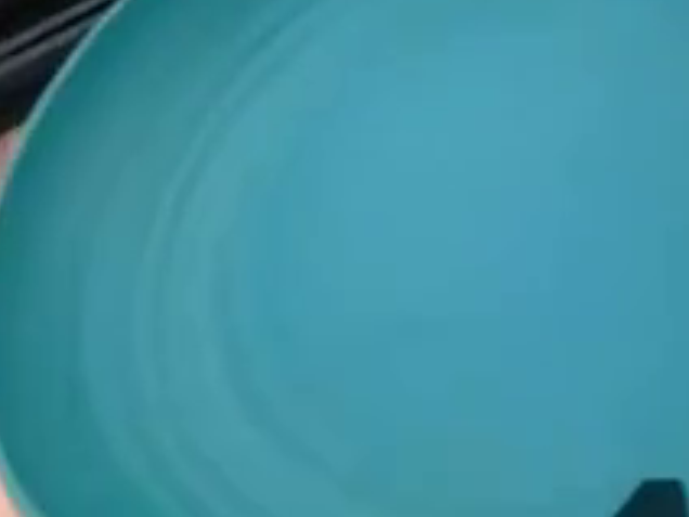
[request] Where along the depth axis is pixel [310, 66], counting from the camera? A rough figure will do.
[reply] About 0.27 m from the camera.
[request] For the log: distance between pixel [463, 30] and pixel [310, 66]? A rough figure will do.
[reply] Around 0.04 m.
[request] Tell me the distance from the viewpoint to pixel [619, 356]. A rough figure will do.
[reply] Roughly 0.21 m.
